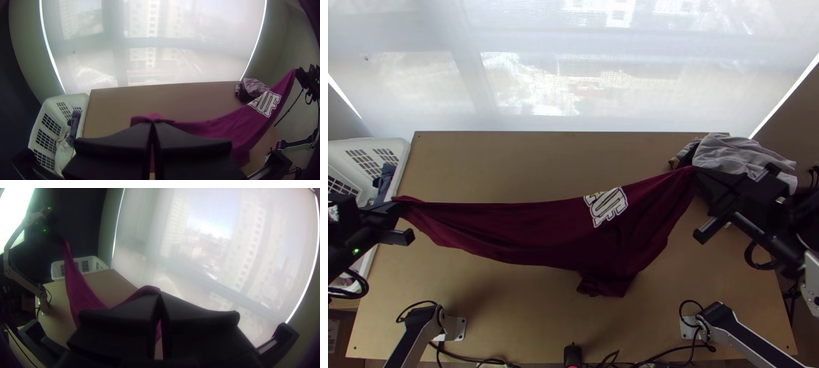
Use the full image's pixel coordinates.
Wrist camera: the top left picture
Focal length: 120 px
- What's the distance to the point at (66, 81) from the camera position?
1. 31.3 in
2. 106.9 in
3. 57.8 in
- 1
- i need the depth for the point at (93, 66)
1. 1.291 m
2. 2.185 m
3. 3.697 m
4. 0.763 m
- 4
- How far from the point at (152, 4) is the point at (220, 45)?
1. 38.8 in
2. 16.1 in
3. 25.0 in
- 3
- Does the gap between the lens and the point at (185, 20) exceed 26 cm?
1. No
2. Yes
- 2
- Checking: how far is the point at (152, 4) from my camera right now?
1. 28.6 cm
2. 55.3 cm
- 2
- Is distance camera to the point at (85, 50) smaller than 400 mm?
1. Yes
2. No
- 2
